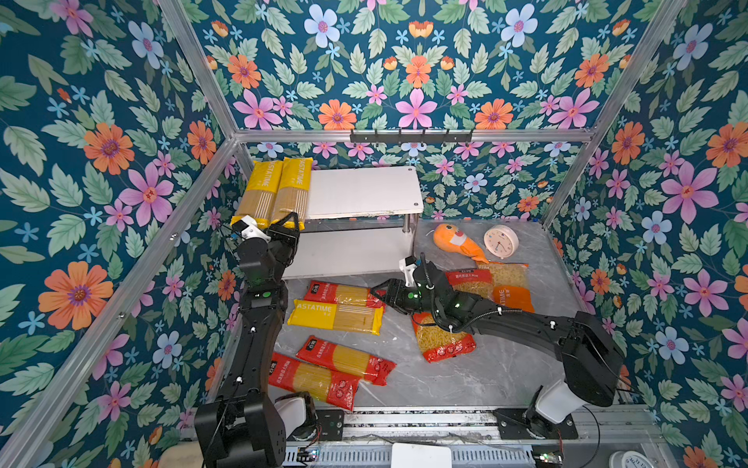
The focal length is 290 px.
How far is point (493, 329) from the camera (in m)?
0.562
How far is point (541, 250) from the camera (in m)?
1.130
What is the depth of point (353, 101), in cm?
87.5
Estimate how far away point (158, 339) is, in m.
0.692
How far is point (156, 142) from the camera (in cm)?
67.7
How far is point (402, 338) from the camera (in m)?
0.913
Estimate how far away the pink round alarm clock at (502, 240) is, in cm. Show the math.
Edges: (489, 228), (514, 252)
Physical size ≈ 12.4 cm
Size in the image = sqrt((514 - 489)^2 + (252 - 228)^2) = 35 px
Depth = focal length * physical size / size in the image = 290 * 12.4 / 35 = 102.7 cm
